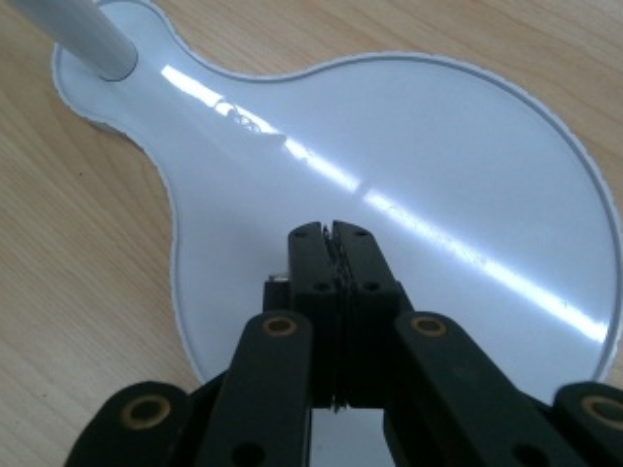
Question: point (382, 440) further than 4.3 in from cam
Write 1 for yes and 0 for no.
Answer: 1

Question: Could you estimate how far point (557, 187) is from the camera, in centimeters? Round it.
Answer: About 16 cm.

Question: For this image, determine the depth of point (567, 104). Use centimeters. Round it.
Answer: Approximately 17 cm.

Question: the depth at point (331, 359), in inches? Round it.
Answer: I'd say 3 in.

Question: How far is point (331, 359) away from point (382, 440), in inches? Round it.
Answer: Looks like 4 in.

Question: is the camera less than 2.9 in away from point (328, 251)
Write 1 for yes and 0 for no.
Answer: 0

